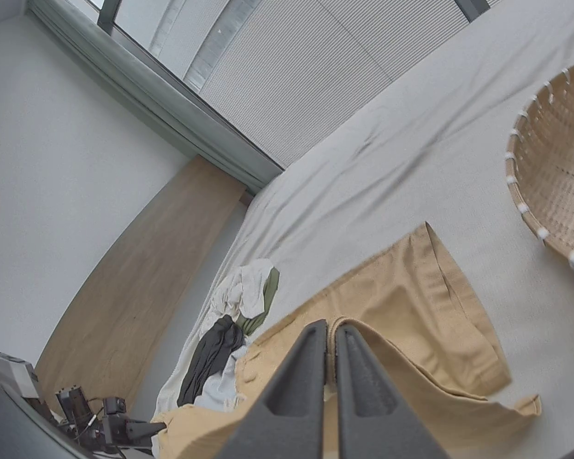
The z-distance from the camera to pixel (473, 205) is 10in.
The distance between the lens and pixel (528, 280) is 6in.
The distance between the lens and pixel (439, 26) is 27in.
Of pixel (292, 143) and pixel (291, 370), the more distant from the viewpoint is pixel (292, 143).
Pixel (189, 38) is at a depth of 41in.
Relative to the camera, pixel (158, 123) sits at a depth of 51in.
